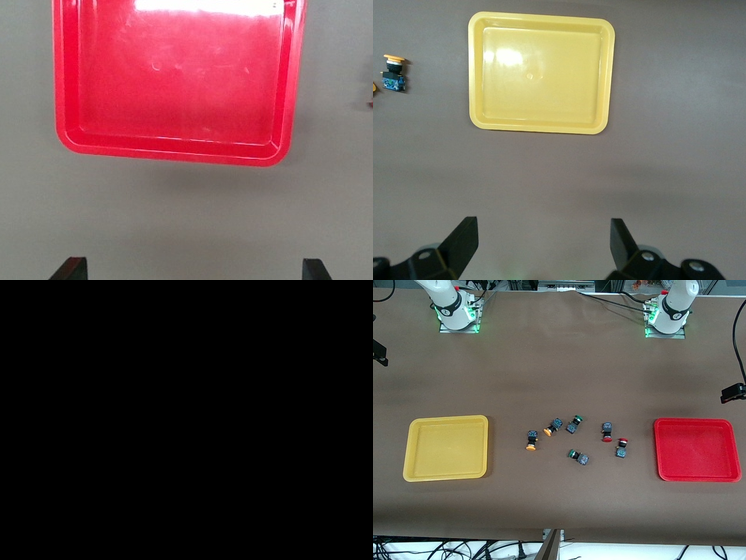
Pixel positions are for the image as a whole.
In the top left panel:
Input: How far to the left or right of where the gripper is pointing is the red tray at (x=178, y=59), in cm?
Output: left: 4.8
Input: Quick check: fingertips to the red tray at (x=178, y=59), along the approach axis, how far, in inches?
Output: 14.4
